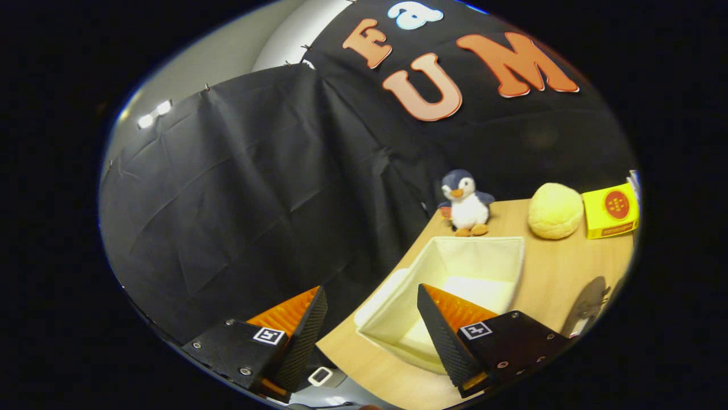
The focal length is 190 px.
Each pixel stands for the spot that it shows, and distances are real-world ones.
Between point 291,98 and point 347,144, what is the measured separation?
45.6cm

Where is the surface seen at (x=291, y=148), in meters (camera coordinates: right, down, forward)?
(-0.365, -0.343, 0.774)

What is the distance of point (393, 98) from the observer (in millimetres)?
687

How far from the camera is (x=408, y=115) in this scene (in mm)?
718

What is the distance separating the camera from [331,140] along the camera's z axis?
0.866 meters

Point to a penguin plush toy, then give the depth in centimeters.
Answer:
(466, 204), 51.5 centimeters

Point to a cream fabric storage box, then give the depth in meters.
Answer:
(479, 244), 0.305 meters

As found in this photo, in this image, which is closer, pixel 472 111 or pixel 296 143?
pixel 472 111

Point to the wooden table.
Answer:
(560,268)

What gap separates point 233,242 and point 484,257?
0.835 meters

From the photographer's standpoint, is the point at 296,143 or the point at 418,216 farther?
the point at 418,216

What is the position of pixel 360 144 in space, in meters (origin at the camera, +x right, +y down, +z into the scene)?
(-0.048, -0.401, 0.904)

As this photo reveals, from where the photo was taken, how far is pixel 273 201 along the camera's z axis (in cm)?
71.7

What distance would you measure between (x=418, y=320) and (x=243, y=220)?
0.734 metres

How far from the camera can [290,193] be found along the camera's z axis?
76.1 cm

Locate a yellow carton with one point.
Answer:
[612,210]

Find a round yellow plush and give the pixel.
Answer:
[555,210]

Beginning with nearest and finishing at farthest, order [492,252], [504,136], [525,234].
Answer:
[492,252] < [525,234] < [504,136]

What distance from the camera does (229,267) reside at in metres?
0.574

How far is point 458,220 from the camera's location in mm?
549

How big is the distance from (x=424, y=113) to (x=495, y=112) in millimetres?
306

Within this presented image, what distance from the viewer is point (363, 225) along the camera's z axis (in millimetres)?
942
